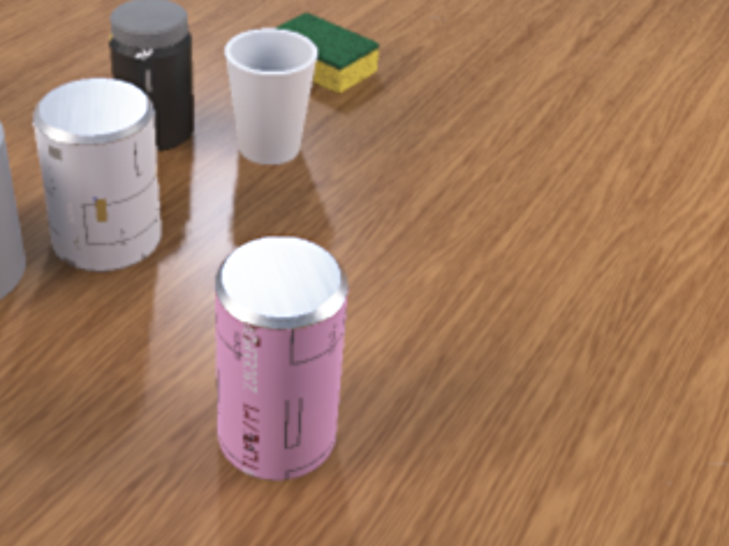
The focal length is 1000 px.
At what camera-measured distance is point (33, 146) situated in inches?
30.19

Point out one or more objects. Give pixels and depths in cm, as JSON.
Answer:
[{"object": "can", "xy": [98, 172], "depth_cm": 60.9}, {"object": "sponge", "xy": [336, 52], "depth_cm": 85.2}, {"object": "jar", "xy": [156, 63], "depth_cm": 71.6}]

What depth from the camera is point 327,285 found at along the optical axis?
49.3cm

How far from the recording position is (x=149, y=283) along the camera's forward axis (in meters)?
0.662

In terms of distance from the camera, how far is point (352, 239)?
712 millimetres

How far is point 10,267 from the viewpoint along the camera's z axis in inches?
25.12

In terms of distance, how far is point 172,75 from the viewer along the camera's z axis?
2.390ft

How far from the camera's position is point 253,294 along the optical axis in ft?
1.589

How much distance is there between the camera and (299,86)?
72.6 cm
